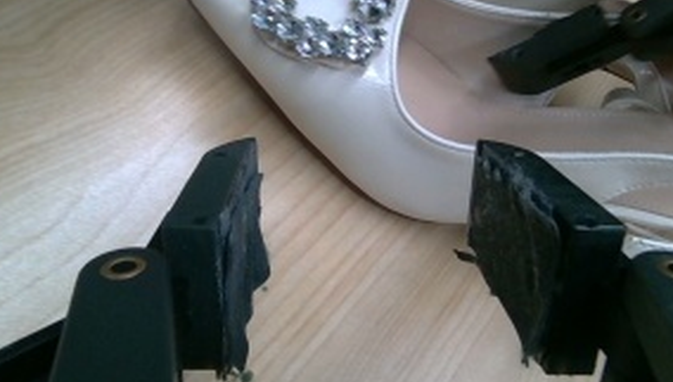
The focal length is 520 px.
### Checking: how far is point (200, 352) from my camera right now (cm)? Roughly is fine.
Roughly 8 cm.

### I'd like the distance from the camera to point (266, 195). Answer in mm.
Roughly 168 mm.

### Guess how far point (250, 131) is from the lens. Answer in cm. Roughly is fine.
Roughly 17 cm.

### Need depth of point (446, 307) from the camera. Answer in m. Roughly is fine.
Roughly 0.19 m.

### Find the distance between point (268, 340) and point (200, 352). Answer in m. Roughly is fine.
Roughly 0.08 m.

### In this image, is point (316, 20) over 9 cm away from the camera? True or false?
True.

